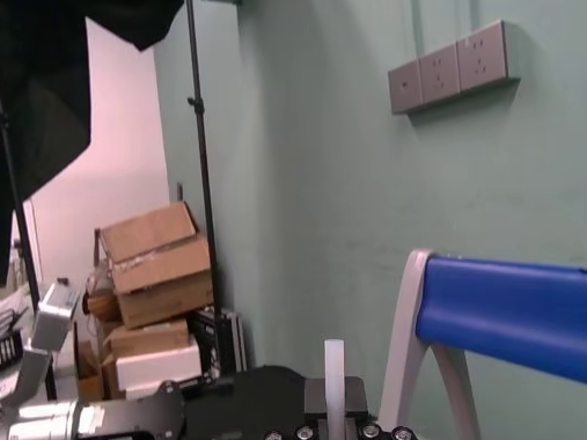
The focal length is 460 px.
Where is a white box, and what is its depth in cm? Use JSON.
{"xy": [137, 372], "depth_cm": 165.5}
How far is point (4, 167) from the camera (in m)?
1.13
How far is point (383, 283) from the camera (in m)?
1.04
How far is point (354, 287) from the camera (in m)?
1.14
